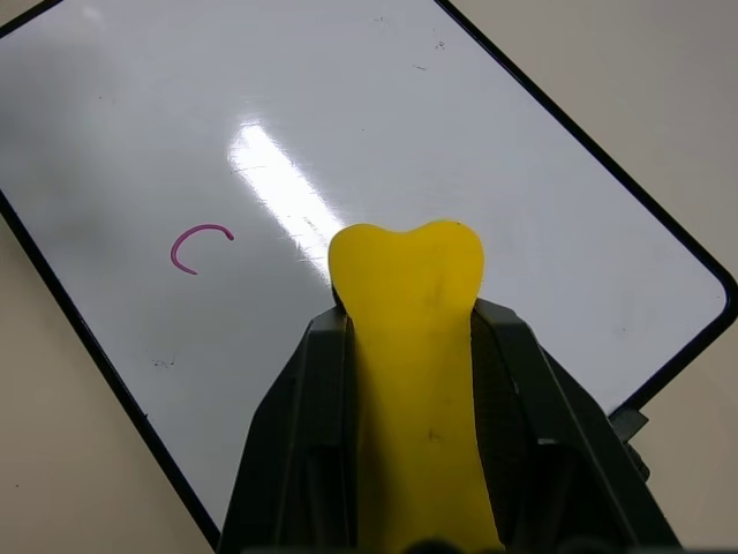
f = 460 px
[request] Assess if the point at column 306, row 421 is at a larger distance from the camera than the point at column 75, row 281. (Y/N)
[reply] N
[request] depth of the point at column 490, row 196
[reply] about 18cm
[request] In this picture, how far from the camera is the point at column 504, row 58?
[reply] about 20cm
